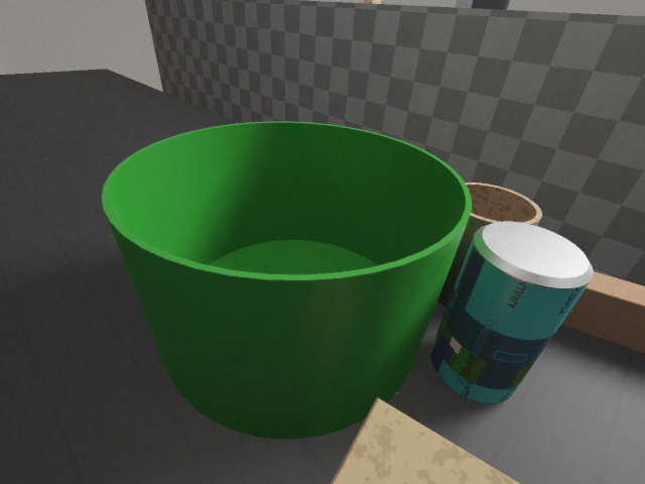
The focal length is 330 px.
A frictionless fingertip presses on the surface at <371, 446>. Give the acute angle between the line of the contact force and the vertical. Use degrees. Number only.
0

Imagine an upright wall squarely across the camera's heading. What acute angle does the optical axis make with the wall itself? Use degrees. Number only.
55

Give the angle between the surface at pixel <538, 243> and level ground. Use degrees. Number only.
0

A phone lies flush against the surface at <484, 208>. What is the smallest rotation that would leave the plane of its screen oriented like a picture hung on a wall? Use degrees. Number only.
3

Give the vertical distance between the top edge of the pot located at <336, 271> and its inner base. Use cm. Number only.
14

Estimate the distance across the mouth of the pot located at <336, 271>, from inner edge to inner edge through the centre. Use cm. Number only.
23

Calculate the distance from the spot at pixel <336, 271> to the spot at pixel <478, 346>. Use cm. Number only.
17

